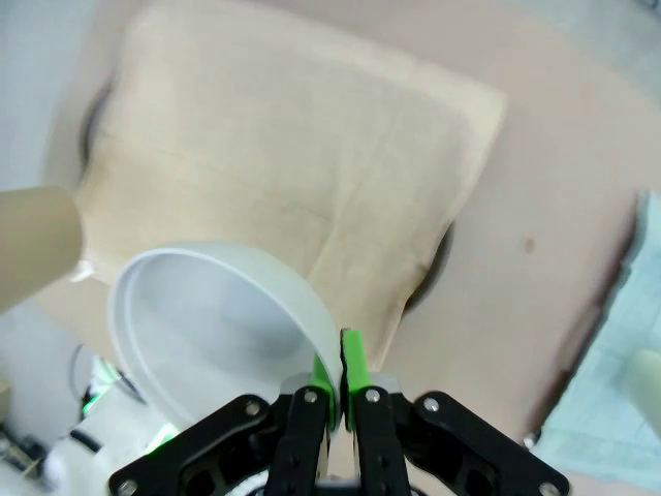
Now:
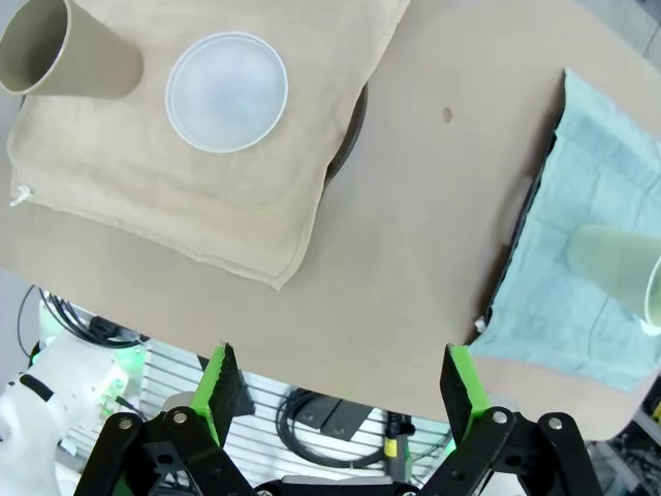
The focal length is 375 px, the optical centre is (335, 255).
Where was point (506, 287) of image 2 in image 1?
[558, 410]
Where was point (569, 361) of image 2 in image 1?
[604, 471]
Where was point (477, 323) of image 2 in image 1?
[526, 441]
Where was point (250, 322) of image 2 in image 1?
hidden
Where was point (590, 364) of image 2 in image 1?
[625, 473]
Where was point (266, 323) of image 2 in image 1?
hidden
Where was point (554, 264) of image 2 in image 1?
[606, 387]
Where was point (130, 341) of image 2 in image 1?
hidden
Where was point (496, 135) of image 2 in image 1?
[572, 266]
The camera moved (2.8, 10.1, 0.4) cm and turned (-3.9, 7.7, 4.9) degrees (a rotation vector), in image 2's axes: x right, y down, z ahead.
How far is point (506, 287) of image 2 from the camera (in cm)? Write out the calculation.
In image 1: (558, 410)
Lens distortion: too large to triangulate
Estimated depth ≈ 40.4 cm
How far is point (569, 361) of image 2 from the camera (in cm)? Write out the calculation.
In image 1: (604, 471)
Lens distortion: too large to triangulate
Estimated depth ≈ 42.9 cm
